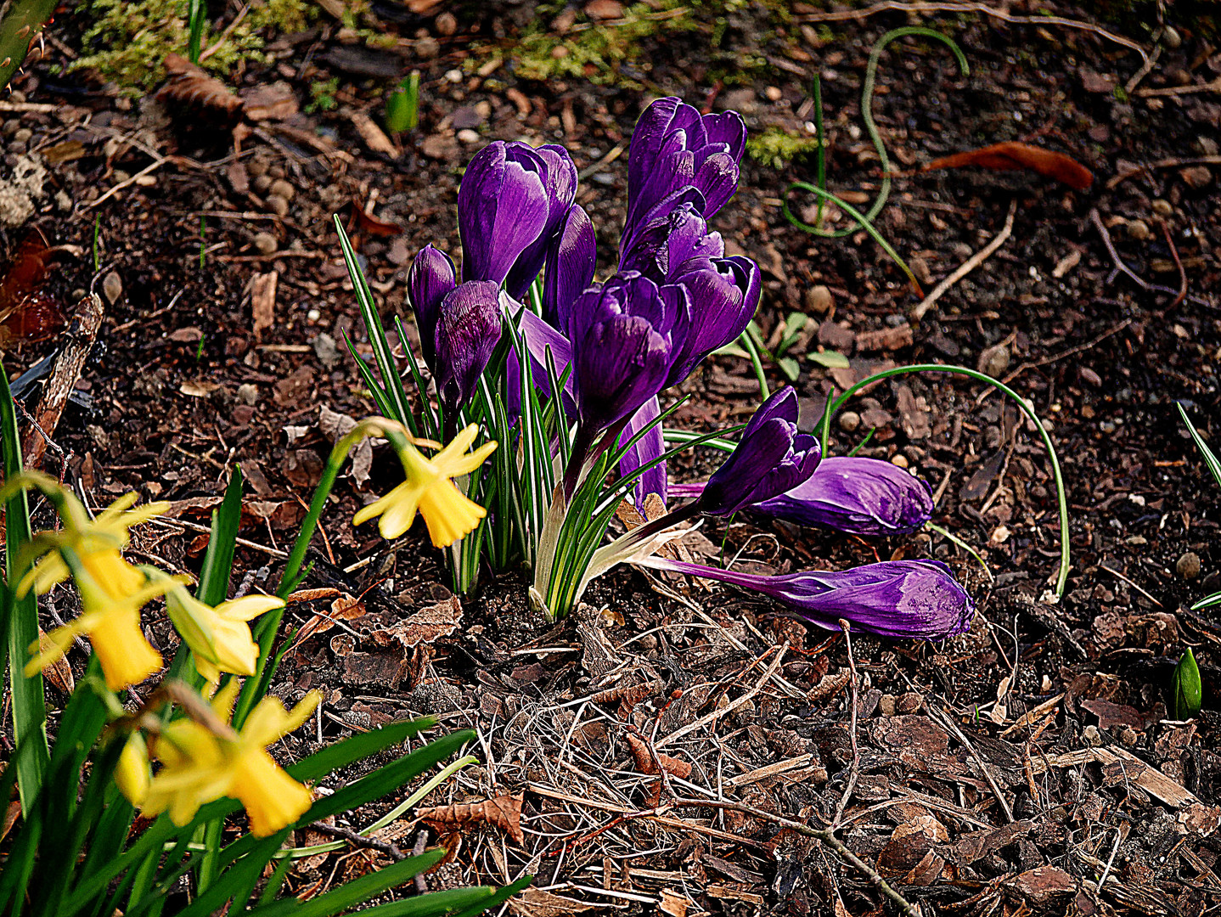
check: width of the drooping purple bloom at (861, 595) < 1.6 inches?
Yes
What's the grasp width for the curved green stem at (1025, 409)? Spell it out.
Three inches
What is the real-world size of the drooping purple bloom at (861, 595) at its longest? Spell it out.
Five inches
